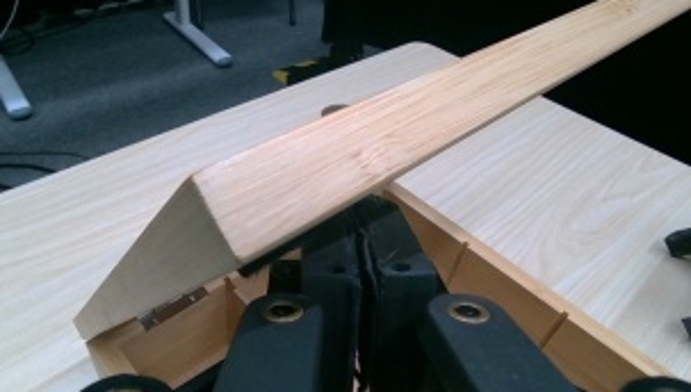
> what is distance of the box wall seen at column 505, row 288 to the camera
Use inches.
12.5in
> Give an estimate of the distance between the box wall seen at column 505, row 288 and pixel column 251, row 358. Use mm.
281mm
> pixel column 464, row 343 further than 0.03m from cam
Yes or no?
Yes
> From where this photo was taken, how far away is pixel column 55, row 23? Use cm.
205.7cm
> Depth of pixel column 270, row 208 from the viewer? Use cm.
6.6cm
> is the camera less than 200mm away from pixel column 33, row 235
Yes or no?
No
